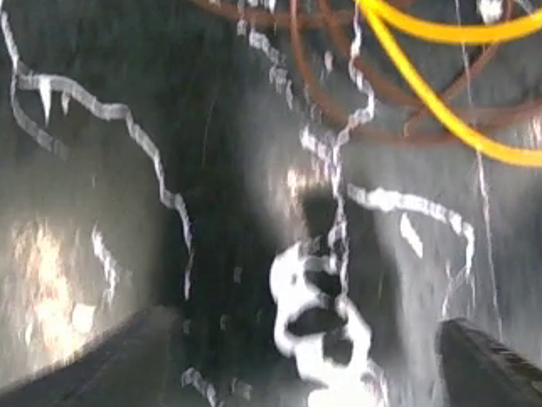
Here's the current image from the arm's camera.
Q: For this image, determine the depth of the surface at (49, 190).
A: 173 millimeters
Q: Between the surface at (361, 116) and the surface at (49, 190), what's the distance?
A: 83 millimeters
Q: distance camera the surface at (396, 232)
A: 179 millimeters
Q: Could you estimate how far the surface at (463, 140) is from the camera?
A: 178 millimeters
